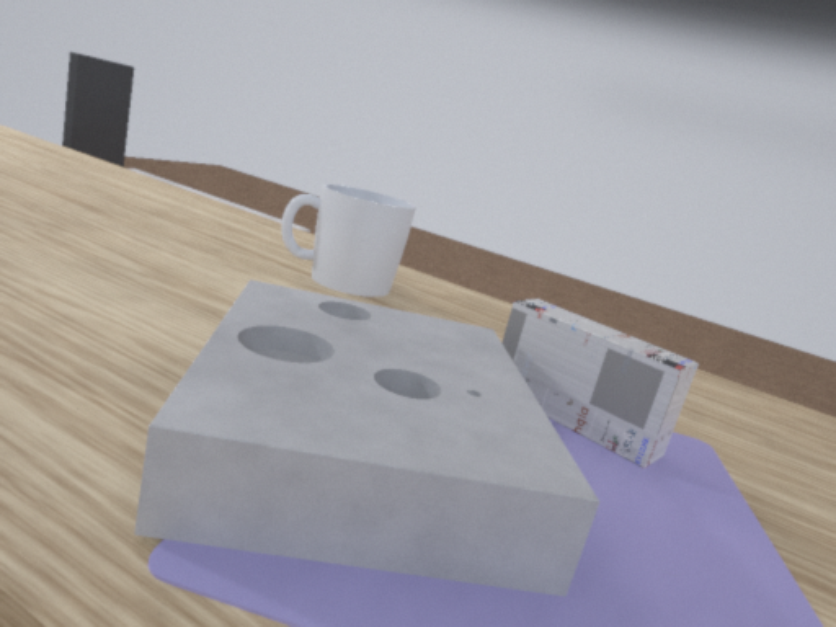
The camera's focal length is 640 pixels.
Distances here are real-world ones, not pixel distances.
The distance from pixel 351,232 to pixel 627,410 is 29.4 centimetres.
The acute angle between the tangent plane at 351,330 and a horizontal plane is 0 deg.
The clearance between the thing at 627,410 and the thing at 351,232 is 18.1 centimetres.
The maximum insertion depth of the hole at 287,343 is 1.3 centimetres.
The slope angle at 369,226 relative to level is 87 deg.
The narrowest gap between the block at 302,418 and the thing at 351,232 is 17.2 centimetres.
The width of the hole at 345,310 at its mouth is 3.2 centimetres.
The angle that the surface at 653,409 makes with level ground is 90 deg.
